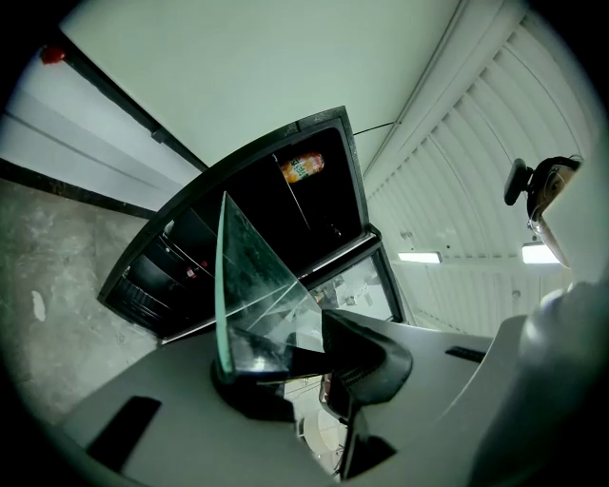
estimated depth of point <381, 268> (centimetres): 42.5
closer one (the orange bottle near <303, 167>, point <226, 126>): orange bottle near <303, 167>
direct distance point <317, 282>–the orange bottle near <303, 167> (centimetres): 30.7
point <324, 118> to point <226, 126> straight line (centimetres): 80.0
